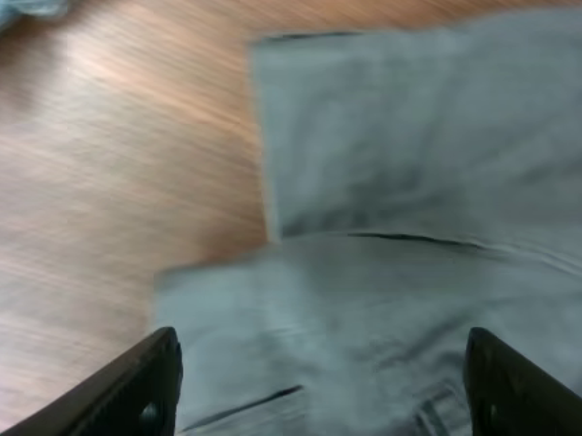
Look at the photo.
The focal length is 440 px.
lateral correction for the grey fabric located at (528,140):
right
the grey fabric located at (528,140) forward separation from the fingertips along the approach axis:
140 millimetres
